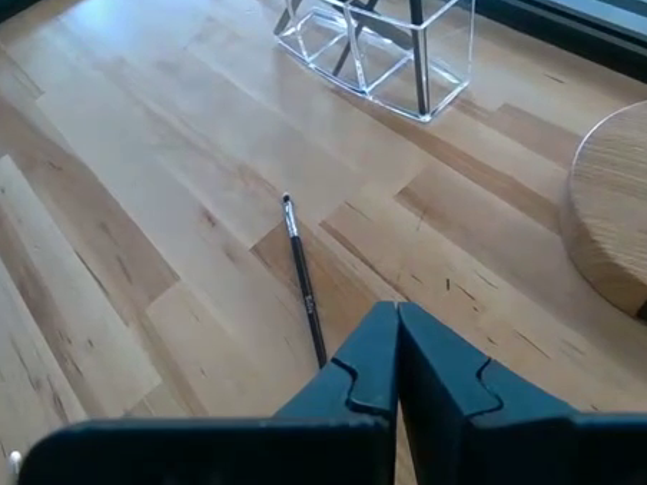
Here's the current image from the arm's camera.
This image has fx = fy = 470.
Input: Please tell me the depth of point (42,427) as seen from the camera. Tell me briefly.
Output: The depth of point (42,427) is 28.2 cm.
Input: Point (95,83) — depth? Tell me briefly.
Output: The camera depth at point (95,83) is 45.0 cm.
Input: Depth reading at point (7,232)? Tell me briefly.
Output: The z-distance from the camera to point (7,232) is 37.1 cm.
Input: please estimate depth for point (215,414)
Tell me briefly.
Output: Along the camera's viewing axis, point (215,414) is 26.2 cm out.
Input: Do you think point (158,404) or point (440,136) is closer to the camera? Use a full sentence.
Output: Looking at point (158,404) and point (440,136), the camera sits closer to point (158,404).
